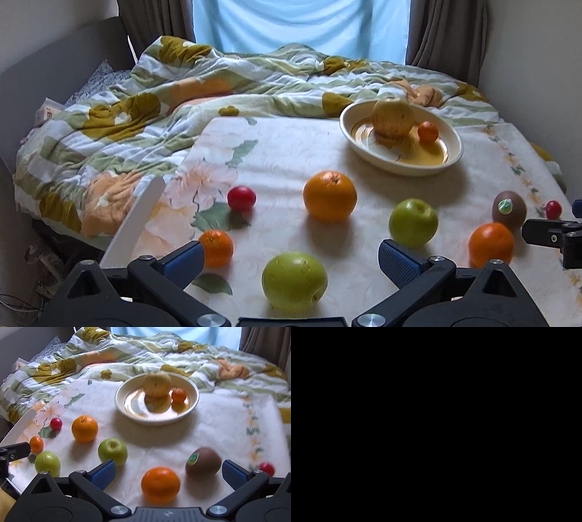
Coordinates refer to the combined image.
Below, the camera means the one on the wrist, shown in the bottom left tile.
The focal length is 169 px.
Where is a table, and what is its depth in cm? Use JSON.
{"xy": [222, 429], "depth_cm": 33.8}
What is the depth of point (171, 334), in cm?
124.1
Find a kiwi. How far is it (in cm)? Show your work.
Position in the image: (203, 462)
Opposite edges: (186, 462), (221, 460)
Size in the image = √((221 − 186)² + (462 − 460)²) = 35 px
True size ≈ 5.5 cm
Distance = focal length × true size / size in the image = 169 × 5.5 / 35 = 26.6 cm
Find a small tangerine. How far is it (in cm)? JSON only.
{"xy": [178, 394], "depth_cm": 37.4}
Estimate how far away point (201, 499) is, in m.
0.23
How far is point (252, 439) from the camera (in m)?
0.32
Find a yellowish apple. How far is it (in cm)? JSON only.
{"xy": [157, 385], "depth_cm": 36.9}
